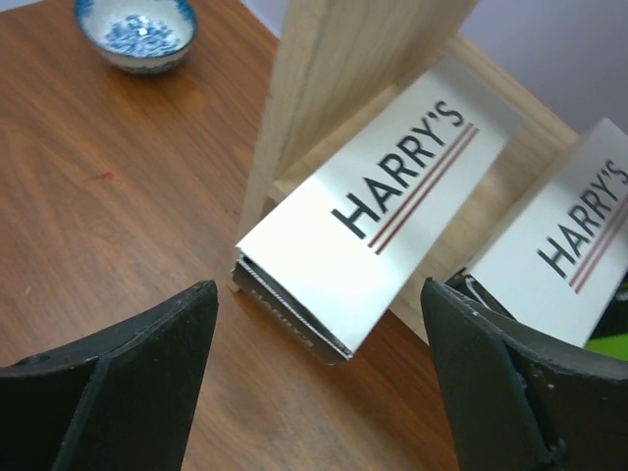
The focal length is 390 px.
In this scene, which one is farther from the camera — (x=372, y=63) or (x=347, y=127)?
(x=347, y=127)

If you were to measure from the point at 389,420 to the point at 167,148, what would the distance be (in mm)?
362

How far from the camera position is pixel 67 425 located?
0.063 meters

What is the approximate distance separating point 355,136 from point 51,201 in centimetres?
33.4

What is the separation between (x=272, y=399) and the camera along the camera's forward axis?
0.351 m

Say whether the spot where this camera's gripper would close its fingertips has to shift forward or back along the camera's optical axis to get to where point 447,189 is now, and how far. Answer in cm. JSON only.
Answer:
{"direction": "forward", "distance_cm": 2.2}

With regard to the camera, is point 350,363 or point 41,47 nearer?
point 350,363

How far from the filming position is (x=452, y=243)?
202 millimetres

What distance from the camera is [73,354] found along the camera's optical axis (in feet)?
0.253

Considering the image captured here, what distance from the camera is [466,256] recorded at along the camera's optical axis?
7.81 inches

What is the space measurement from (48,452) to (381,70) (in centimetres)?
19.3

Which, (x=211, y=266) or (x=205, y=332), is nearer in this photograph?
(x=205, y=332)

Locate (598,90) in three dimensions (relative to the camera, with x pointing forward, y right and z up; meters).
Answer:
(0.322, 0.233, 0.127)

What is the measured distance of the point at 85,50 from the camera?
43.4cm

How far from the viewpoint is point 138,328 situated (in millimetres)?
95

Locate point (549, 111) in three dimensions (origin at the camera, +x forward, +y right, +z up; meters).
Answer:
(0.268, 0.159, 0.091)

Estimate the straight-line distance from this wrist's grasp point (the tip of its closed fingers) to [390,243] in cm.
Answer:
3.3

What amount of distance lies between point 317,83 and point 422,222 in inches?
2.71

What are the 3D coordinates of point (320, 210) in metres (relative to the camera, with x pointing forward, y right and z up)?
(0.148, -0.001, 0.012)

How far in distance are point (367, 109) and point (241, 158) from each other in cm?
24.5

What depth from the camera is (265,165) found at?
0.182 metres

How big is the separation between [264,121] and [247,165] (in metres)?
0.285

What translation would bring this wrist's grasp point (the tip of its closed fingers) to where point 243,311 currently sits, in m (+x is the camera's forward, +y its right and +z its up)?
(0.224, -0.074, -0.050)

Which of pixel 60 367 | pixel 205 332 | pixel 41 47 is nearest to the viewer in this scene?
pixel 60 367

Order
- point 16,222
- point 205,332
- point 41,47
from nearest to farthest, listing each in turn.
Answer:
point 205,332 → point 16,222 → point 41,47

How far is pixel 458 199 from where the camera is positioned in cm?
17.1

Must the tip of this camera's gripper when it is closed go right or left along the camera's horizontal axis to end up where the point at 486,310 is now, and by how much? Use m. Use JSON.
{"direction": "right", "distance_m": 0.048}
